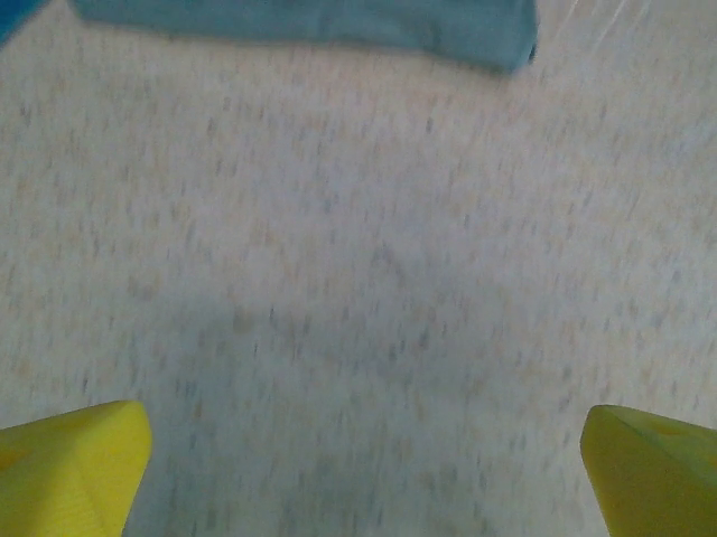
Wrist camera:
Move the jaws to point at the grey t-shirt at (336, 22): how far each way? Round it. Left 2 centimetres and up 8 centimetres
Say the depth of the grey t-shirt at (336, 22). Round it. Around 24 centimetres
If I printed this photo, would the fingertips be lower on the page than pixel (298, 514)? No
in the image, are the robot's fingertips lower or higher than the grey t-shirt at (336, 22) Lower
